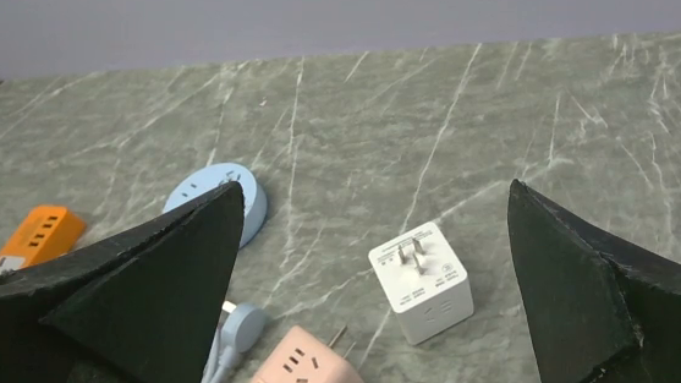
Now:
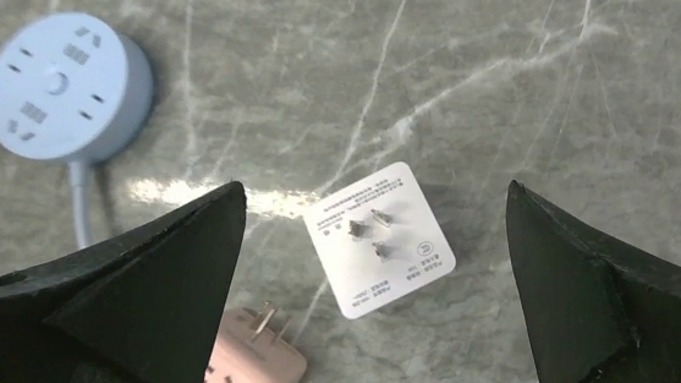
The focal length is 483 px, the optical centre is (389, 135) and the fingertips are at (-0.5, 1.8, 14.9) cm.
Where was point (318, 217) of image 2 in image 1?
[378, 254]
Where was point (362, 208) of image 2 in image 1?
[406, 248]
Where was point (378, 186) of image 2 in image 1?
[416, 235]
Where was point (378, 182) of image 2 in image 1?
[416, 233]
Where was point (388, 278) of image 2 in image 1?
[423, 286]
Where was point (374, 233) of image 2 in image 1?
[414, 261]
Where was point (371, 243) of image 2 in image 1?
[412, 267]
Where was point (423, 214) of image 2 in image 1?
[446, 250]
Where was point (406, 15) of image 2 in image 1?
[434, 160]
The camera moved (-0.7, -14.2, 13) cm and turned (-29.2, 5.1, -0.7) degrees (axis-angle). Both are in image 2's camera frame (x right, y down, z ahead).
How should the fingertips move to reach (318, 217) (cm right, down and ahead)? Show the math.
Match in image 1: (378, 254)
Lens distortion: small
Corrected for the turn = (378, 254) rotated by (29.2, -5.1, 0.7) degrees = (334, 2)
Shift in y = 2 - 217 = -215 px
Pixels from centre = 2 - 135 = -133 px
Depth = (focal length * move down - pixels from centre * move ahead) / shift = (483 * (-14.2) - (-133) * 13) / (-215) = (-6858.6 - (-1729)) / (-215) = -5129.6 / (-215) = 23.9 cm
Right of the camera = (x - centre x) * depth / focal length = (318 - 389) * 23.9 / 483 = -3.5 cm
Down from the camera = (y - centre y) * depth / focal length = (217 - 135) * 23.9 / 483 = 4.1 cm
Offset = (right, down, depth) - fingertips = (-3.5, 4.1, 23.9) - (-0.5, 1.8, 14.9) = (-3.0, 2.3, 9.0) cm
Between the fingers? no
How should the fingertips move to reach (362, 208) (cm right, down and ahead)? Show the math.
Match in image 1: (406, 248)
Lens distortion: small
Corrected for the turn = (406, 248) rotated by (29.2, -5.1, 0.7) degrees = (362, -4)
Shift in y = -4 - 208 = -212 px
Pixels from centre = -4 - 135 = -139 px
Depth = (focal length * move down - pixels from centre * move ahead) / shift = (483 * (-14.2) - (-139) * 13) / (-212) = (-6858.6 - (-1807)) / (-212) = -5051.6 / (-212) = 23.8 cm
Right of the camera = (x - centre x) * depth / focal length = (362 - 389) * 23.8 / 483 = -1.3 cm
Down from the camera = (y - centre y) * depth / focal length = (208 - 135) * 23.8 / 483 = 3.6 cm
Offset = (right, down, depth) - fingertips = (-1.3, 3.6, 23.8) - (-0.5, 1.8, 14.9) = (-0.8, 1.8, 8.9) cm
Between the fingers? no
